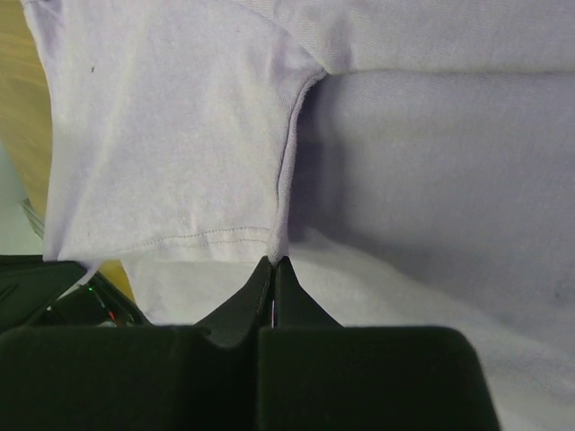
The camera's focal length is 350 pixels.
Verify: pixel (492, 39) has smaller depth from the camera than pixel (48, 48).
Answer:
Yes
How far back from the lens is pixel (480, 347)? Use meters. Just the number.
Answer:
0.138
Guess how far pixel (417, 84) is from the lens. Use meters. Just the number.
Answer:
0.111
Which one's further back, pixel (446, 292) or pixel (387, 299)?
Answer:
pixel (387, 299)
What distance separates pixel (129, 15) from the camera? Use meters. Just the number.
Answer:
0.183
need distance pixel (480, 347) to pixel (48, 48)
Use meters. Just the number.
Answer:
0.318
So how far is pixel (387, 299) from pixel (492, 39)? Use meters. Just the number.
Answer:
0.107
